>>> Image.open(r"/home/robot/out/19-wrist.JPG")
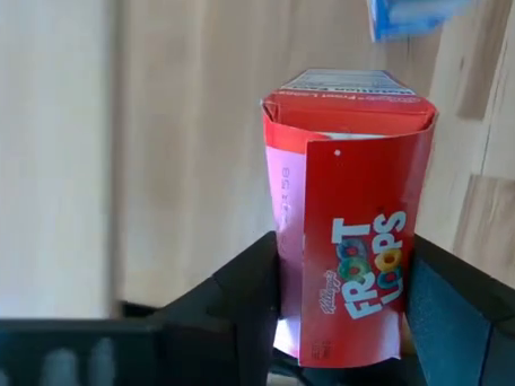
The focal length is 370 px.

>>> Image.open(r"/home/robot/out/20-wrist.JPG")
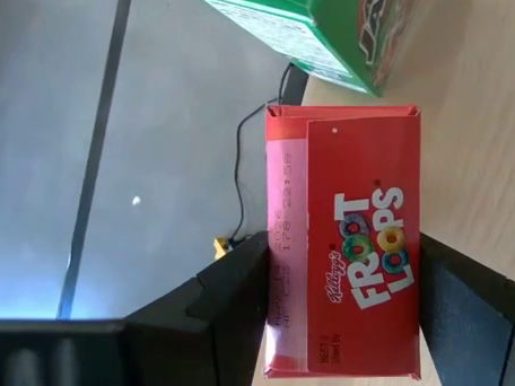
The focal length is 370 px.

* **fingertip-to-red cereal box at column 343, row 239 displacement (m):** left 0.00, then up 0.01, then back 0.02
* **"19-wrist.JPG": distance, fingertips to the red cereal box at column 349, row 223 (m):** 0.03
